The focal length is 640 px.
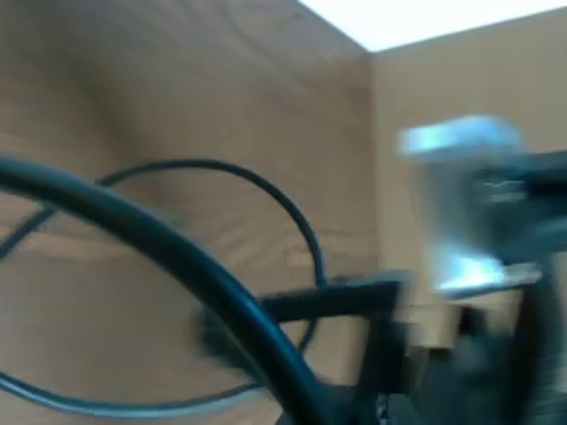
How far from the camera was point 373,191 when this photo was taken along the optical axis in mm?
998

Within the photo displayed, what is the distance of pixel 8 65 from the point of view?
47.7 cm

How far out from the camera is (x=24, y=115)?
1.589 ft

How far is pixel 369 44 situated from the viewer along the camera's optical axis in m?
1.01

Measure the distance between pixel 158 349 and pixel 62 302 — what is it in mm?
112

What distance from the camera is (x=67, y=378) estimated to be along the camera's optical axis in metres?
0.50

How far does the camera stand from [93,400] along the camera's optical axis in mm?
514

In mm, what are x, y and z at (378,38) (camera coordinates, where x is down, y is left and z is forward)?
(-271, -150, 980)

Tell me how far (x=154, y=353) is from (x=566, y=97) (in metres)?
0.65

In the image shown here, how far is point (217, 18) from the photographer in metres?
0.69

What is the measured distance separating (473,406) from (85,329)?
0.41 metres

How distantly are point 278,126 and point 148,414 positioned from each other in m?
0.37

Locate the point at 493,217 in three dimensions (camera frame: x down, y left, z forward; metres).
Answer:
(0.001, -0.047, 0.140)

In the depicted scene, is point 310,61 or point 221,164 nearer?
point 221,164

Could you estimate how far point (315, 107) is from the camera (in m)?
0.86

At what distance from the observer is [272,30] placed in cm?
78.4

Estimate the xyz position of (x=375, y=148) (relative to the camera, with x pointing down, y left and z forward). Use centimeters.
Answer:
(-10.3, -14.9, 101.7)

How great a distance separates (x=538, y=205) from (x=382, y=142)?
2.909 ft

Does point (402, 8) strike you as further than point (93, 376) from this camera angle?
Yes

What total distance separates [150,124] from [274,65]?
23.9 cm

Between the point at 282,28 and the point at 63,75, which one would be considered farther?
the point at 282,28

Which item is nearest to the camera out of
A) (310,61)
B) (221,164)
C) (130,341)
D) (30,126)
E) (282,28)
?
(30,126)

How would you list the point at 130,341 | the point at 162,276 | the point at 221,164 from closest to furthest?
the point at 130,341 < the point at 162,276 < the point at 221,164
